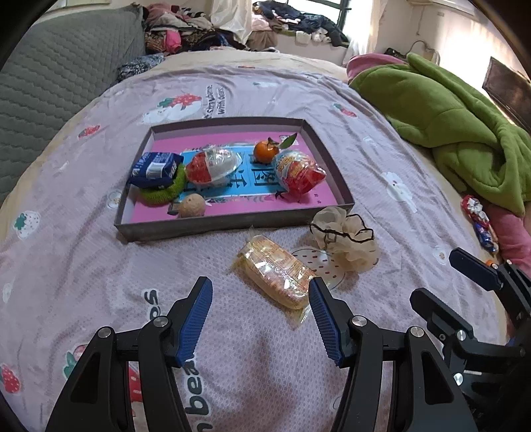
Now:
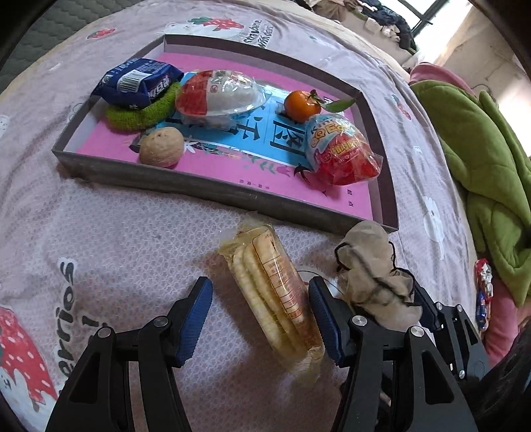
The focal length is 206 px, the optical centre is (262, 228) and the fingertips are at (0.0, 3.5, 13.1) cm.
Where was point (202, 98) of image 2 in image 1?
[206, 171]
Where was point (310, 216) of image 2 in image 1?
[293, 218]
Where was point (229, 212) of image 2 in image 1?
[245, 232]
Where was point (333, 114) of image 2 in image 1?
[285, 150]
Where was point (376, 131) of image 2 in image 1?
[322, 145]
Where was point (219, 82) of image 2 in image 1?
[212, 159]
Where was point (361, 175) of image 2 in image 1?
[314, 181]
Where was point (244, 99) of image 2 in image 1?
[230, 164]
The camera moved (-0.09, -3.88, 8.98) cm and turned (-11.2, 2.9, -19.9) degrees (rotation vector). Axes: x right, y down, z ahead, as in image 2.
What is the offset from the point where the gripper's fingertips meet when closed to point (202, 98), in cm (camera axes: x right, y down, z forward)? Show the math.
Match in image 1: (206, 171)
Lens distortion: too large to triangulate
Depth by eye ≈ 12.3 cm
Right of the camera ≈ -4.3 cm
Down from the camera ≈ -9.4 cm
From the fingertips = (right, down, depth) - fingertips = (-4.3, -9.4, 12.3) - (0.0, 3.5, 13.1) = (-4.3, -12.9, -0.8) cm
If I closed now, would that point be between the fingertips? no
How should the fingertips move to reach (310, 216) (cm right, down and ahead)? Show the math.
Match in image 1: (293, 218)
Lens distortion: small
Without the rotation = (293, 218) rotated by (11.2, -2.9, 19.9) degrees = (292, 187)
Parallax in y = 187 - 216 = -29 px
Pixels from centre = 187 - 228 = -41 px
Depth = (focal length × move down - pixels from centre × move ahead) / parallax = (206 × (-3.88) - (-41) × 8.98) / (-29) = (-799.28 - (-368.18)) / (-29) = -431.1 / (-29) = 14.9 cm
Right of the camera = (x - centre x) × depth / focal length = (310 - 262) × 14.9 / 206 = 3.5 cm
Down from the camera = (y - centre y) × depth / focal length = (216 - 228) × 14.9 / 206 = -0.9 cm
From the fingertips = (right, down, depth) - fingertips = (3.5, -0.9, 14.9) - (0.0, 3.5, 13.1) = (3.5, -4.4, 1.8) cm
If I closed now, would that point be between the fingertips? no
